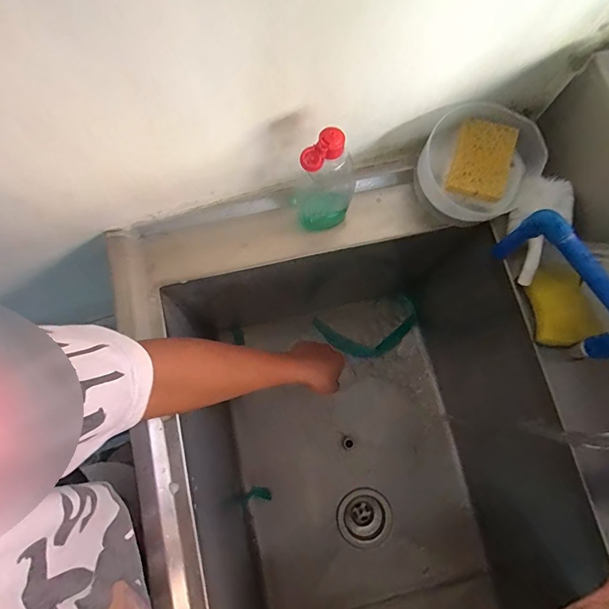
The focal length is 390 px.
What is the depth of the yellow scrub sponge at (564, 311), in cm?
49.1
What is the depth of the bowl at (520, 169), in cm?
51.1
